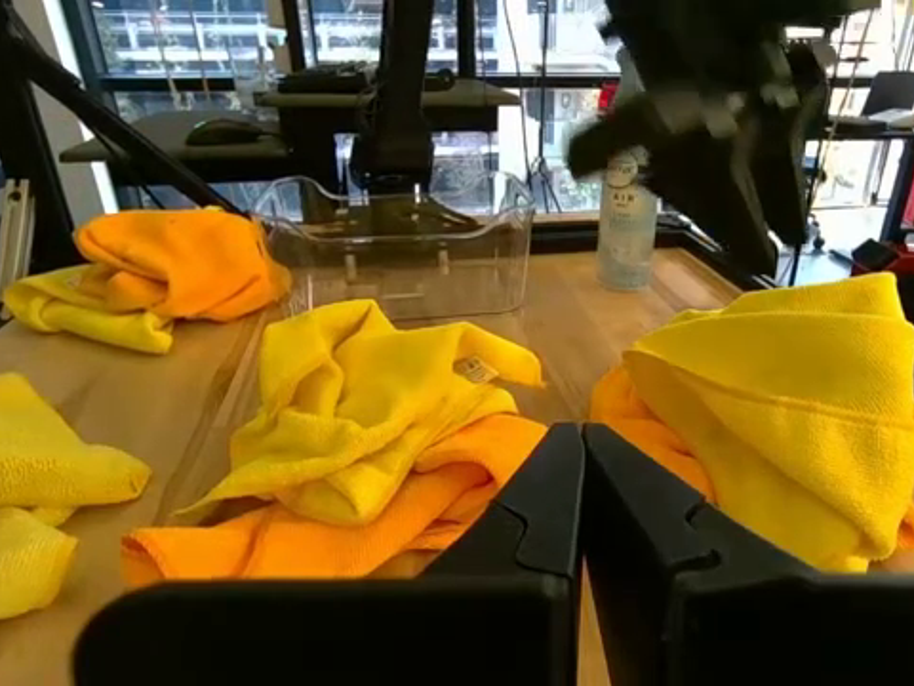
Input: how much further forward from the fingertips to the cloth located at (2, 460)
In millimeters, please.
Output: approximately 172 millimeters
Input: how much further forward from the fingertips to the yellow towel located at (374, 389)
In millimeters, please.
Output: approximately 231 millimeters
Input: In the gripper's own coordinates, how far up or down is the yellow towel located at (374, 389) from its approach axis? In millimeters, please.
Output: down: 95 millimeters
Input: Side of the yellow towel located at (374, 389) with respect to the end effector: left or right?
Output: left
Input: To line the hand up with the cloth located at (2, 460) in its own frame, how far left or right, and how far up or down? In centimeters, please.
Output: left: 27.6 centimeters, down: 10.7 centimeters
